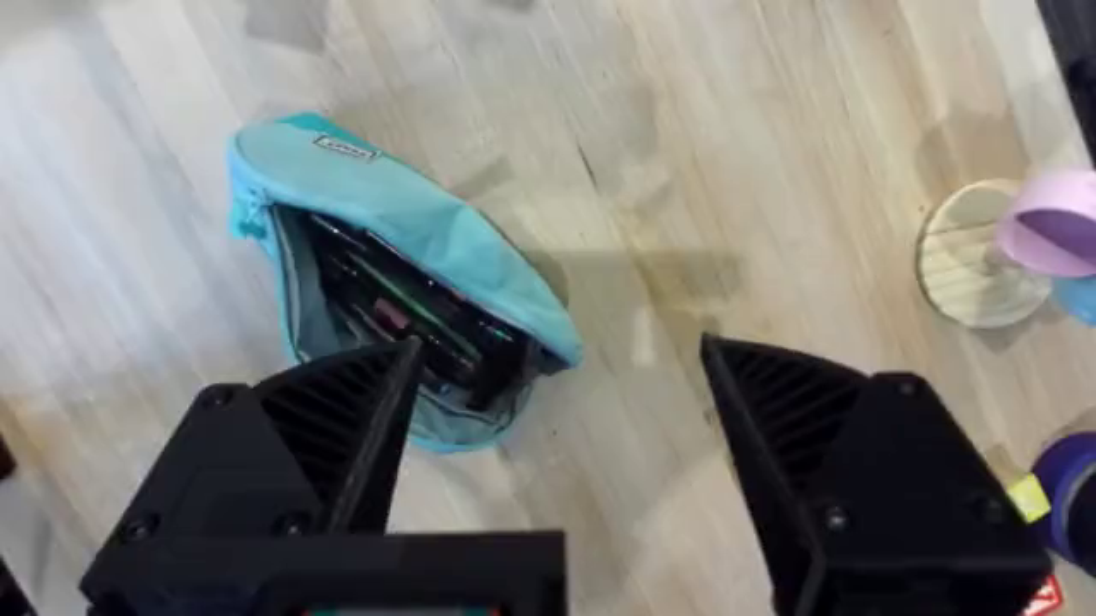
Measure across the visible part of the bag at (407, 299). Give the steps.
Physical span ≈ 19.5 cm
Endpoints: (232, 181), (531, 384)
Span in pixels = √((531 − 232)² + (384 − 181)²) = 361 px
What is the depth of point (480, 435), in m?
0.346
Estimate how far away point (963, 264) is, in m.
0.422
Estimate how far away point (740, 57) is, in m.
0.404
